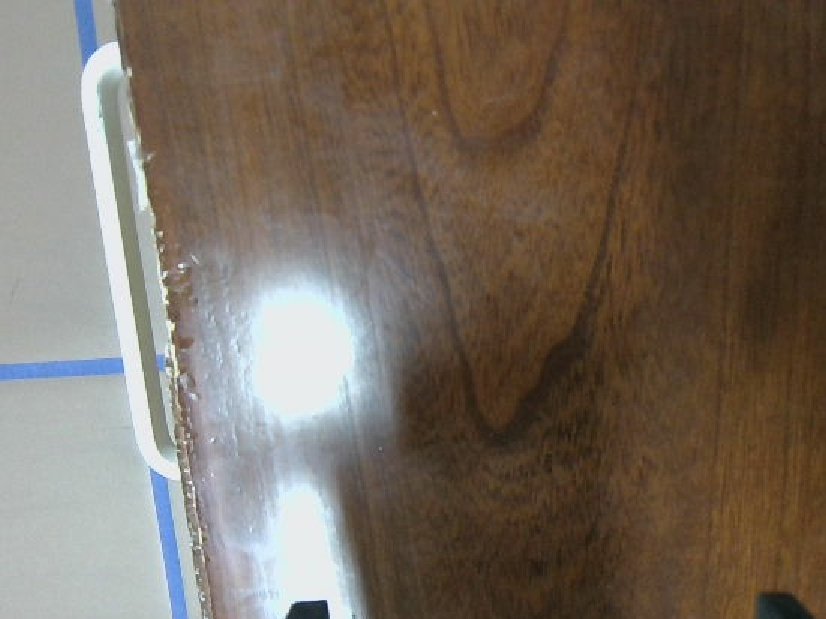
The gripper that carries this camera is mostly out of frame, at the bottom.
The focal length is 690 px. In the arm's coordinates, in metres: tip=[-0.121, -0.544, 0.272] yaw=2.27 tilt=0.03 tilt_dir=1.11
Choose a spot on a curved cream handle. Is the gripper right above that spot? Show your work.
Curved cream handle: at (105, 78)
Spot straight below the gripper: (520, 509)
Error right in the image ≈ -0.148 m
Error up in the image ≈ 0.149 m
Image right, in the arm's axes = (cos(yaw), sin(yaw)) = (cos(2.27), sin(2.27)) = (-0.644, 0.765)
Image up, in the arm's axes = (-sin(yaw), cos(yaw)) = (-0.765, -0.644)
Move = error right × image right + error up × image up = -0.148 × (-0.644, 0.765) + 0.149 × (-0.765, -0.644) = (-0.019, -0.209) m
New position = tip + move = (-0.121, -0.544) + (-0.019, -0.209) = (-0.140, -0.753) m
Length of the move = √((-0.019)² + (-0.209)²) = 0.210 m
Lined up (within 0.02 m)? 0.210 ≥ 0.02, so no
